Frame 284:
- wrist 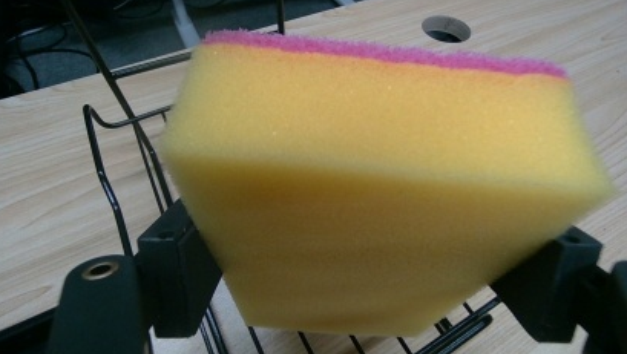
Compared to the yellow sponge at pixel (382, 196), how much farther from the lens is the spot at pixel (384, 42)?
The spot at pixel (384, 42) sits 0.274 m further back.
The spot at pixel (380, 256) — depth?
Looks like 0.064 m.
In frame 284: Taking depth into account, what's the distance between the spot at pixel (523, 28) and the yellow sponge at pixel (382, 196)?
0.394 m or so.
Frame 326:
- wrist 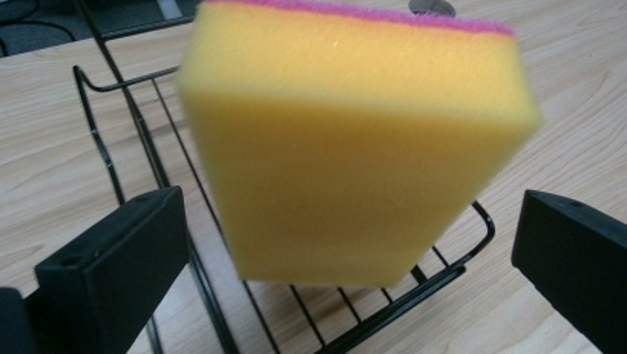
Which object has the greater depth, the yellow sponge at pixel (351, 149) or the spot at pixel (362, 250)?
It would be the spot at pixel (362, 250).
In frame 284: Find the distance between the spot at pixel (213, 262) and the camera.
About 0.075 m from the camera.
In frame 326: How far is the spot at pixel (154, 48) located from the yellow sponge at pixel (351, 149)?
approx 0.274 m
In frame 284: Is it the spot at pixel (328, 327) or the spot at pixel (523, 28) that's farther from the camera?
The spot at pixel (523, 28), I'd say.
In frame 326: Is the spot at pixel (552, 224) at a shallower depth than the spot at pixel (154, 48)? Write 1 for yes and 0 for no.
1
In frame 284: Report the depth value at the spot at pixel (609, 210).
Its depth is about 0.217 m.
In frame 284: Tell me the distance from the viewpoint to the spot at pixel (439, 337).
It's roughly 0.132 m from the lens.
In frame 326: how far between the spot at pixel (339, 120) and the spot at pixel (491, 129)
I get 0.029 m.
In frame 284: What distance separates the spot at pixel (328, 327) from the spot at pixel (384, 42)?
I get 0.283 m.
